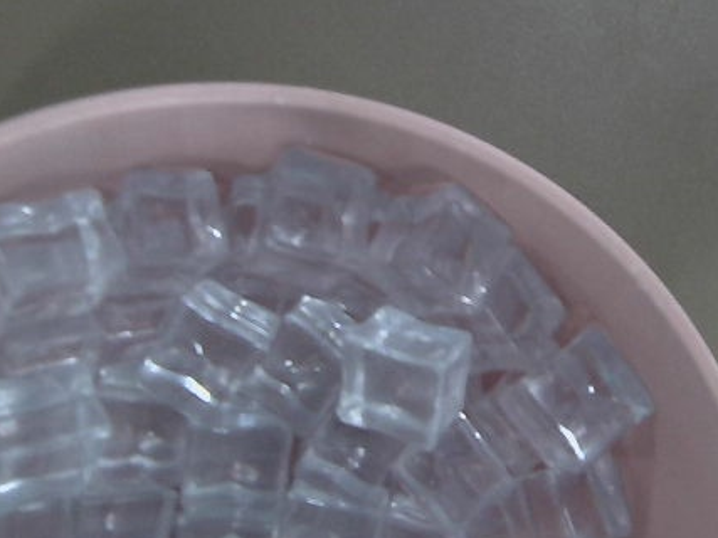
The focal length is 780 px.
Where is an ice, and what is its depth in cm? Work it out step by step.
Location: (406, 363)
Edges: (344, 357), (463, 395)
Size in pixels = sqrt((463 - 344)^2 + (395 - 357)^2) = 125 px
True size: about 2.7 cm
Distance = focal length * true size / size in pixels = 780 * 2.7 / 125 = 16.8 cm
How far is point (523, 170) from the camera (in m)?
0.14
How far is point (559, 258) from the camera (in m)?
0.16
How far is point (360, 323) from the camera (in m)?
0.17
